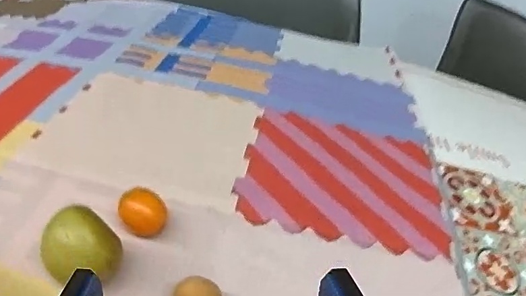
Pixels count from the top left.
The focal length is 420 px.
Q: Set the gripper width for the orange located at 142,209: how wide is it (cm)? Return JSON.
A: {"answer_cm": 2.9}
Q: I need to know which is nearer the camera, the orange located at 142,209 or the green-yellow fruit located at 78,239. Return JSON.
A: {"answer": "green-yellow fruit"}
